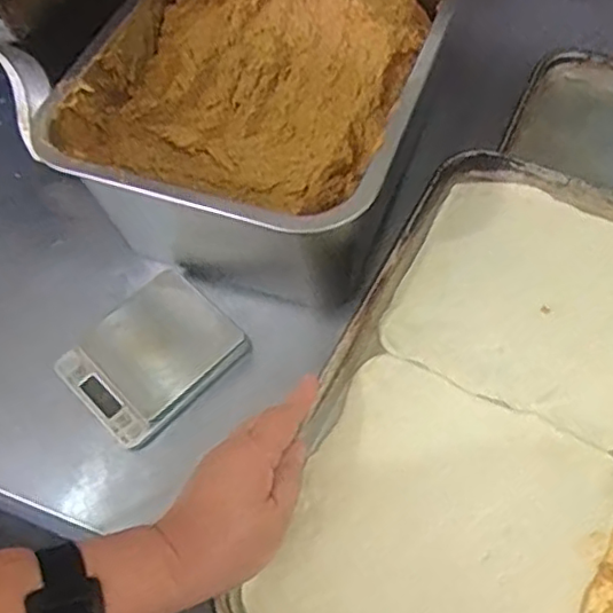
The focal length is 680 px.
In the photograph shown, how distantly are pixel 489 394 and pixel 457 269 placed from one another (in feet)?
0.34

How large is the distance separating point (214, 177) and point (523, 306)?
27.8cm

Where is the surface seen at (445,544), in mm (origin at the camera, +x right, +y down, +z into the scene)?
(86, 148, 422)

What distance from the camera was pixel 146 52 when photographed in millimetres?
577

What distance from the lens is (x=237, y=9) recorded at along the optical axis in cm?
60.2

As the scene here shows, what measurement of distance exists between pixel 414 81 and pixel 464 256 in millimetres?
138

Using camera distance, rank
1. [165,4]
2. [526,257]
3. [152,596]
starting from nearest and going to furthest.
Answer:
[152,596], [526,257], [165,4]

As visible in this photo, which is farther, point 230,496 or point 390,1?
point 390,1

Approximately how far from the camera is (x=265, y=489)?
0.40 metres

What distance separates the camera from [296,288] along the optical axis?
0.56 m

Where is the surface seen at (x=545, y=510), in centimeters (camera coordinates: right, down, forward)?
(15.2, 12.9, 42.7)

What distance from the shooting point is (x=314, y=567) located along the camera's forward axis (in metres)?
0.42

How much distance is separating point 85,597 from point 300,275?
28.2 cm

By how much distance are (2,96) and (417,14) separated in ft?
1.45

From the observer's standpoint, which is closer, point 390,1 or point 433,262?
point 433,262

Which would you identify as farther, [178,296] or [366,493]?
[178,296]

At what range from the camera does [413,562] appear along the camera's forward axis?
420 millimetres

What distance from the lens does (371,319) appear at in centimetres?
50.2

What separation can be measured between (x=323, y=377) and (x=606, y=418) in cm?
19.4

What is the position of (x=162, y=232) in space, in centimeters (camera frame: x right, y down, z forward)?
(-11.6, -6.0, 54.9)

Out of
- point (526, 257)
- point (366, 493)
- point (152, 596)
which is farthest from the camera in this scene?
point (526, 257)

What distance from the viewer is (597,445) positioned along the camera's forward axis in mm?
444

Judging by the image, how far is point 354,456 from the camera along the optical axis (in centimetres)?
45.2
